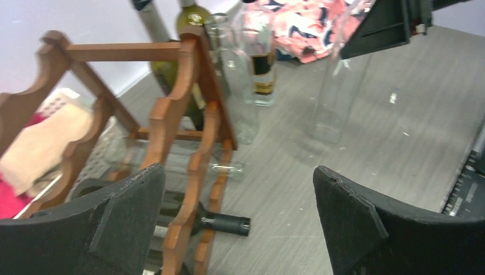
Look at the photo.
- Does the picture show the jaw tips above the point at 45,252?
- yes
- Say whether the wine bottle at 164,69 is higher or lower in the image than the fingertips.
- higher
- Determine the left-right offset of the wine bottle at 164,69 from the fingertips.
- left: 117 mm
